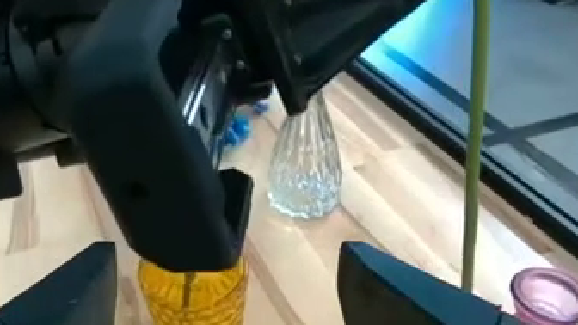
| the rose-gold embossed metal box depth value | Not in the image |
